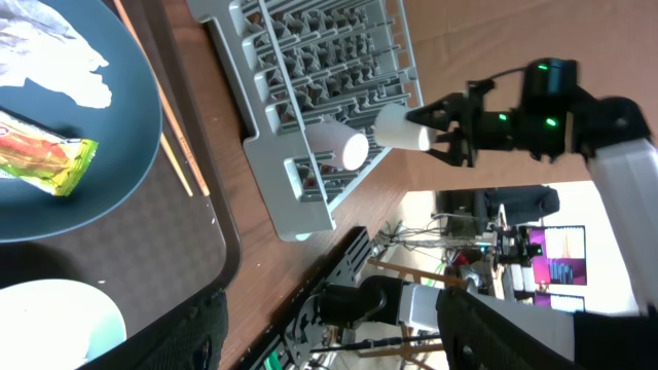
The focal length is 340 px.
Counting pixel columns from the left edge, does the wrapper sit in a higher-numbered column than the white cup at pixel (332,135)?
No.
After turning this image 90 degrees to the right, is the wrapper in the bottom or top half?
Top.
Which side edge of the image is the plate at pixel (39,215) not close to, right or left?
Right.
If a fog effect that thickens with distance were added to this image, which of the wrapper or the white cup would stay more clearly visible?
The wrapper.
